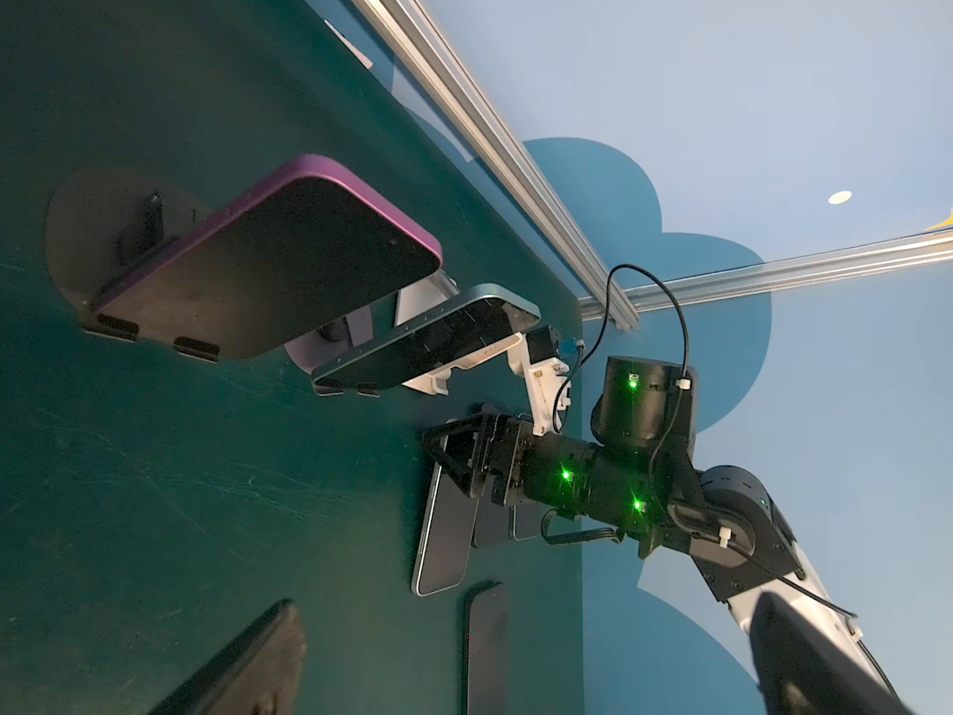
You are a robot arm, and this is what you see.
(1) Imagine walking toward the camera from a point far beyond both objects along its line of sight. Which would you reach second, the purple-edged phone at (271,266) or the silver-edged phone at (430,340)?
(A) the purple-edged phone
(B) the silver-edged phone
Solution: (A) the purple-edged phone
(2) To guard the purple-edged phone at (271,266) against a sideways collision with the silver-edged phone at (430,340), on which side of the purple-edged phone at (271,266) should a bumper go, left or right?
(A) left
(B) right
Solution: (B) right
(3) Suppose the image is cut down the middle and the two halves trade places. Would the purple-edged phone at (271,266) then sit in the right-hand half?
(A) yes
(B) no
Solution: (A) yes
